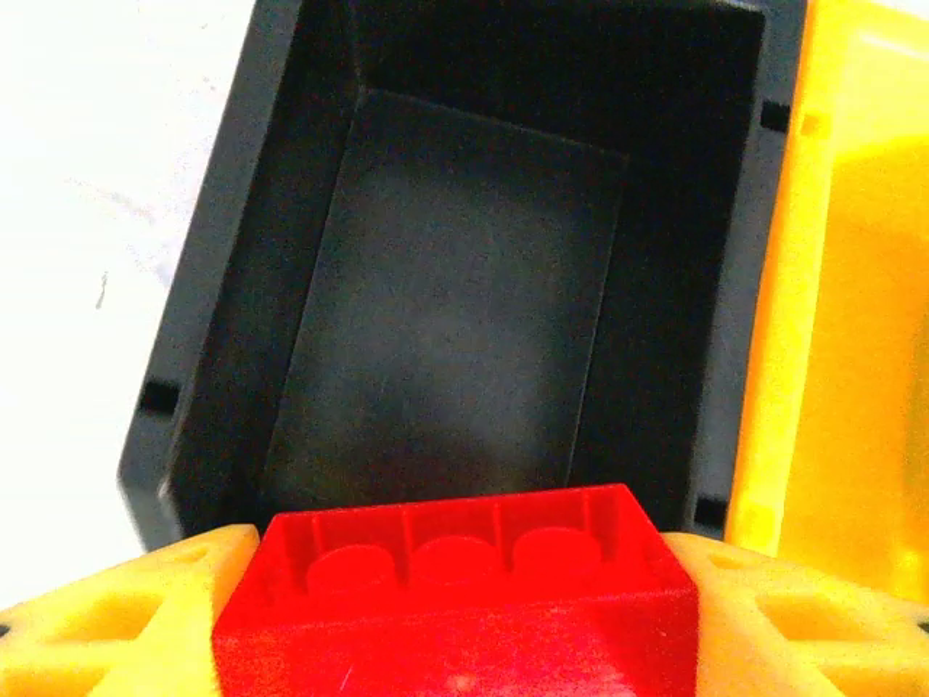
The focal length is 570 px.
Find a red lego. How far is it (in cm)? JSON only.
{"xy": [549, 591], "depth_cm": 6.1}
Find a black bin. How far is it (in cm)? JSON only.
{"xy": [469, 269], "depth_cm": 19.5}
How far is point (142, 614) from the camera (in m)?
0.064
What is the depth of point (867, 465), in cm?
20.2
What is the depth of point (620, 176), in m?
0.203
